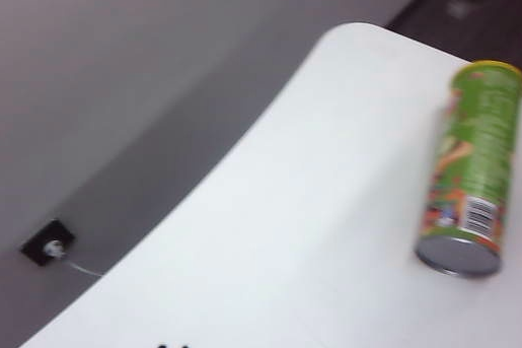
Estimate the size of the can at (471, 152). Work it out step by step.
Physical size ≈ 21.2 cm
Edges: (455, 273), (484, 61)
Apparent size = √((484 - 455)² + (273 - 61)²) = 214 px
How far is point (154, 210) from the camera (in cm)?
110.0
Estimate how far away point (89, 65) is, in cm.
75.2
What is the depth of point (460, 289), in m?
0.416
